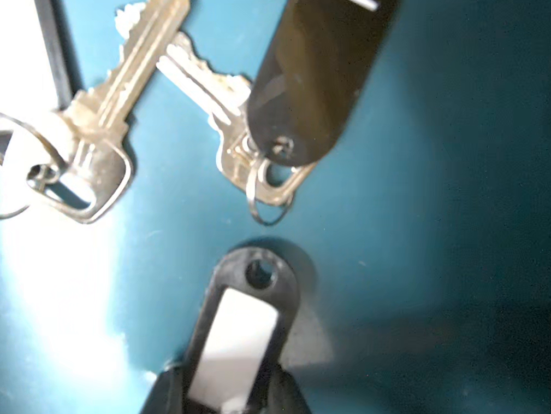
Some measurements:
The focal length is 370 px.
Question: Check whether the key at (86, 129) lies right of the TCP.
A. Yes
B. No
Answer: B

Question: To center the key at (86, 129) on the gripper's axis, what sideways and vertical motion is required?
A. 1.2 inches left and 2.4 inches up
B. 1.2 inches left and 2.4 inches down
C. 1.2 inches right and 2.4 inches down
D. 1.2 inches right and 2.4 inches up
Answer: A

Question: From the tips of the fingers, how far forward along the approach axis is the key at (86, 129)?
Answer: 0.5 inches

